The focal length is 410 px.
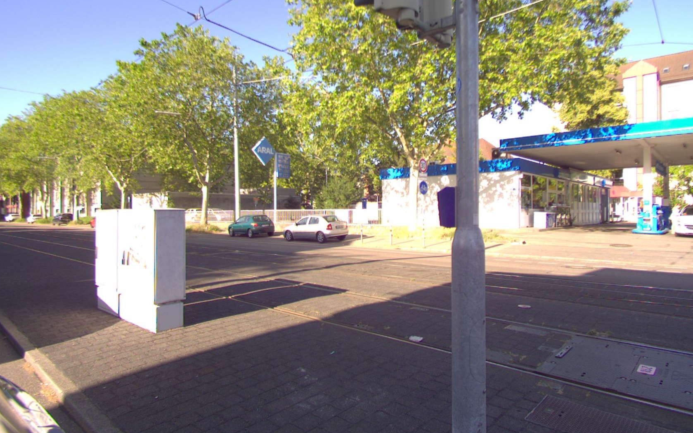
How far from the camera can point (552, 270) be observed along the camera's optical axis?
9741 millimetres

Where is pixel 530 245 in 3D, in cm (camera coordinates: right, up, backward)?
(752, -116, -1667)

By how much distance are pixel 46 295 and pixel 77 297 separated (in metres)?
0.75

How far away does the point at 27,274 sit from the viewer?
9876 mm

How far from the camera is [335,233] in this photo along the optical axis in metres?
21.2

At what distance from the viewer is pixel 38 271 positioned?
34.1ft

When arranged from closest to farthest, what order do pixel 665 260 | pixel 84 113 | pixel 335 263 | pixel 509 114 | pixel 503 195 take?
pixel 335 263, pixel 665 260, pixel 509 114, pixel 503 195, pixel 84 113

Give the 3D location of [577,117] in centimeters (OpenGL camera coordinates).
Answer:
(2734, 1134, -4767)

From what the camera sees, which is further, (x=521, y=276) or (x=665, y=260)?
(x=665, y=260)

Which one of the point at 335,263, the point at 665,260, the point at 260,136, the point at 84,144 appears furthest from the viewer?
the point at 84,144

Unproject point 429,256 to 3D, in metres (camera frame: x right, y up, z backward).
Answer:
(2.81, -1.32, -13.94)

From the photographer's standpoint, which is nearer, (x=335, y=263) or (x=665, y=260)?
(x=335, y=263)

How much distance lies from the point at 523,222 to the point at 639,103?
37.9 meters

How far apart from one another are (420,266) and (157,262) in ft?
22.1

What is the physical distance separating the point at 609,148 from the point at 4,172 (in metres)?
75.8

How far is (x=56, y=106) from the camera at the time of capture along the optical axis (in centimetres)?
4845

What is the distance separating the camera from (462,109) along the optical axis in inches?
75.1

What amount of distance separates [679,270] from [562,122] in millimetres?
49601

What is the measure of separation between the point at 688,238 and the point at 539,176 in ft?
27.6

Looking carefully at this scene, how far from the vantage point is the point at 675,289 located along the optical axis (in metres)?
6.94

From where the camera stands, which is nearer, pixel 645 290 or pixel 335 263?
pixel 645 290

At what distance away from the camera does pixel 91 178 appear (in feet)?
150

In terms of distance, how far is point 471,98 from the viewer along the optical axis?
183 centimetres
